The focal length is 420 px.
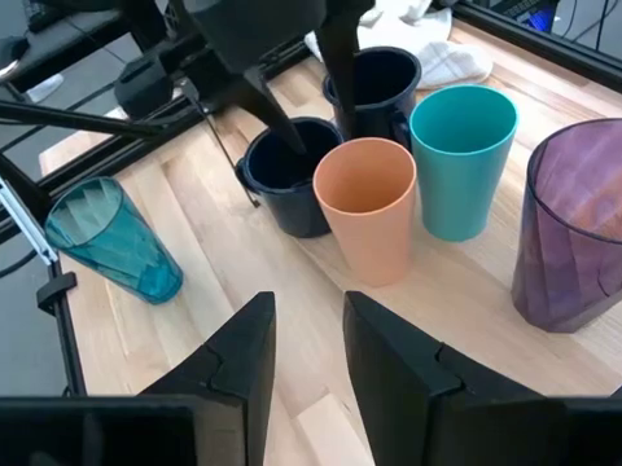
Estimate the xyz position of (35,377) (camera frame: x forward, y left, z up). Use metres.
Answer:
(1.528, 1.065, -0.560)

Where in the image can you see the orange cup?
(367, 206)

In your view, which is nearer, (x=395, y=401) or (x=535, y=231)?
(x=395, y=401)

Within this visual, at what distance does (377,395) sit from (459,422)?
29 mm

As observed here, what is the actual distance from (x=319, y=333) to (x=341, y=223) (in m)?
0.162

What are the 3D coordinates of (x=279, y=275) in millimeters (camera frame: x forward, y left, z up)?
(492, 38, -49)

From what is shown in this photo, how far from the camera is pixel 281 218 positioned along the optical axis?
439 millimetres

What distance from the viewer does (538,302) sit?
32.7 cm

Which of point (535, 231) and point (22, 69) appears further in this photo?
point (22, 69)

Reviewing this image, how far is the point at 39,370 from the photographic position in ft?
5.059

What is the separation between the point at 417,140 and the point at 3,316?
2.068 metres

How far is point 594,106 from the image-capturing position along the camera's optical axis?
0.530 metres

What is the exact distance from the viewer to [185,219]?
22.91 inches

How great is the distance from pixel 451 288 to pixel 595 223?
12.5cm

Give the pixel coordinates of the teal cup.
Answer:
(463, 154)

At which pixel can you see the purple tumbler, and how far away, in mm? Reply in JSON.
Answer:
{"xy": [596, 221], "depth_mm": 312}

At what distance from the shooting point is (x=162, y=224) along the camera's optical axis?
0.587 metres

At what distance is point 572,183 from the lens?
0.971 ft

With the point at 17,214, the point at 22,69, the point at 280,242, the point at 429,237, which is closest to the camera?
the point at 429,237

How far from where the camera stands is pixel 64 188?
2.207 feet
